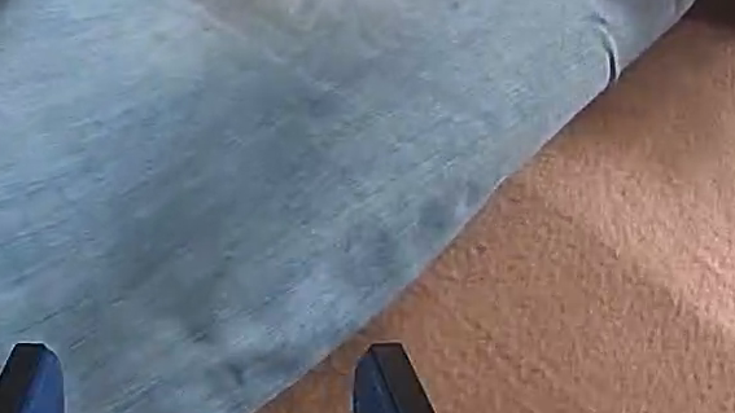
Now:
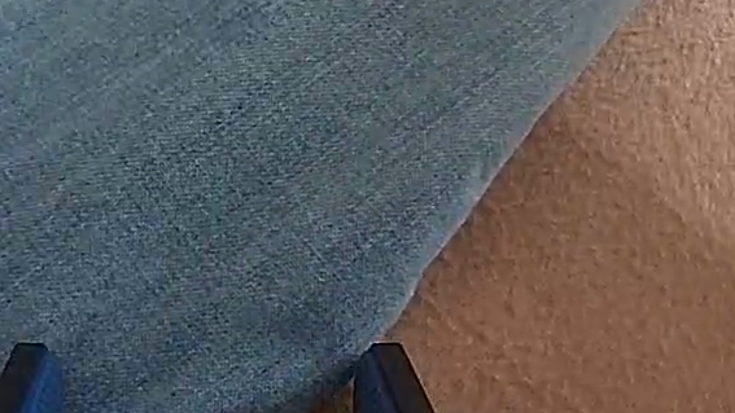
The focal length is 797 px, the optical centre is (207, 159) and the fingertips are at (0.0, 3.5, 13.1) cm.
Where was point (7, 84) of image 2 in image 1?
[167, 145]
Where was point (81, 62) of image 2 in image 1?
[218, 130]
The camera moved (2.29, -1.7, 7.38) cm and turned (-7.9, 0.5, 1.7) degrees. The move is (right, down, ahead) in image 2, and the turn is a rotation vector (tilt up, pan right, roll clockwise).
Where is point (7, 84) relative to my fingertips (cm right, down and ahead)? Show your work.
Same point in image 1: (167, 145)
Lens distortion: small
Corrected for the turn = (167, 145) rotated by (7.9, -0.5, -1.7) degrees = (157, 35)
Disparity in x = 157 - 7 = 150 px
Pixels from centre = 157 - 207 = -50 px
Depth = (focal length · move right - pixels from centre · move ahead) / disparity = (797 · 2.29 - (-50) · 7.38) / 150 = (1825.13 - (-369)) / 150 = 2194.13 / 150 = 14.6 cm
Right of the camera = (x - centre x) · depth / focal length = (7 - 207) · 14.6 / 797 = -3.7 cm
Down from the camera = (y - centre y) · depth / focal length = (84 - 159) · 14.6 / 797 = -1.4 cm
Offset = (right, down, depth) - fingertips = (-3.7, -1.4, 14.6) - (0.0, 3.5, 13.1) = (-3.7, -4.9, 1.5) cm
Between the fingers? no
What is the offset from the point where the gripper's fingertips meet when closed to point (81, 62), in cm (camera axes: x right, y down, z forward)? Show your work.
Same point in image 1: (218, 130)
Lens distortion: small
Corrected for the turn = (218, 130) rotated by (7.9, -0.5, -1.7) degrees = (209, 19)
Disparity in x = 209 - 81 = 128 px
Pixels from centre = 209 - 207 = 2 px
Depth = (focal length · move right - pixels from centre · move ahead) / disparity = (797 · 2.29 - 2 · 7.38) / 128 = (1825.13 - 14.76) / 128 = 1810.37 / 128 = 14.1 cm
Right of the camera = (x - centre x) · depth / focal length = (81 - 207) · 14.1 / 797 = -2.2 cm
Down from the camera = (y - centre y) · depth / focal length = (62 - 159) · 14.1 / 797 = -1.7 cm
Offset = (right, down, depth) - fingertips = (-2.2, -1.7, 14.1) - (0.0, 3.5, 13.1) = (-2.2, -5.2, 1.0) cm
Between the fingers? no
